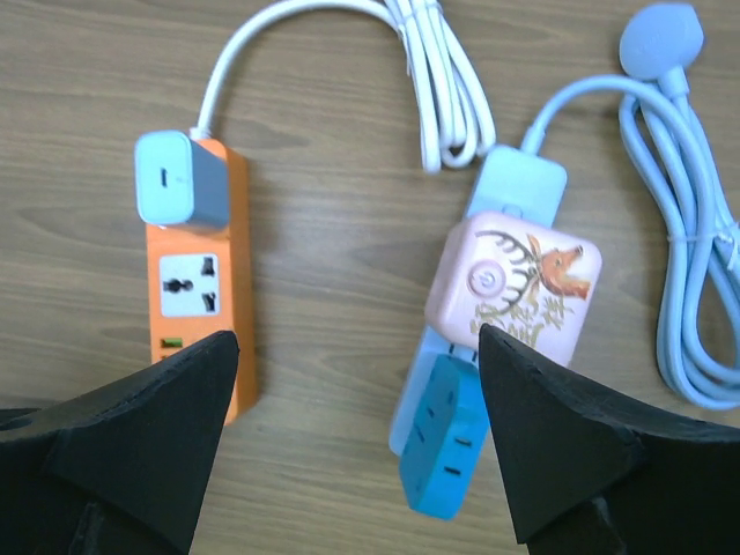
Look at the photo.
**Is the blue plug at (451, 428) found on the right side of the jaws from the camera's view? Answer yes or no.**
Yes.

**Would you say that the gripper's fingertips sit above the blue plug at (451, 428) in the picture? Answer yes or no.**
Yes.

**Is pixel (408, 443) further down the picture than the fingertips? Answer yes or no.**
Yes.

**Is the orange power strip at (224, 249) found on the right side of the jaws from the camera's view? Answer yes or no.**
No.

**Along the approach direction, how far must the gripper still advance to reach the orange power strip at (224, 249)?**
Approx. 92 millimetres.

